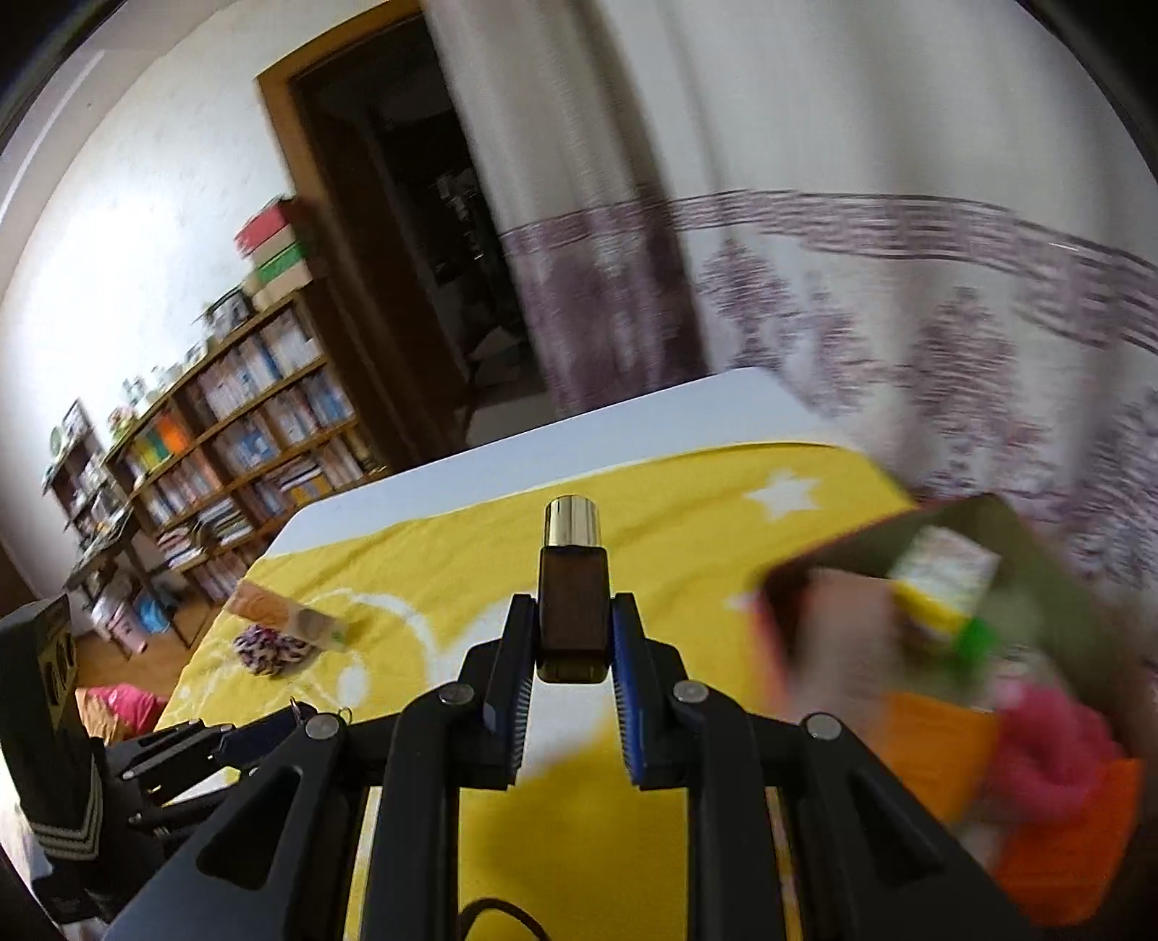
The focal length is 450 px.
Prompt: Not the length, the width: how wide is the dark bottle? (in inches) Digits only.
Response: 0.8

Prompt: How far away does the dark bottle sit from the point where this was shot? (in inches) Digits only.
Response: 4.5

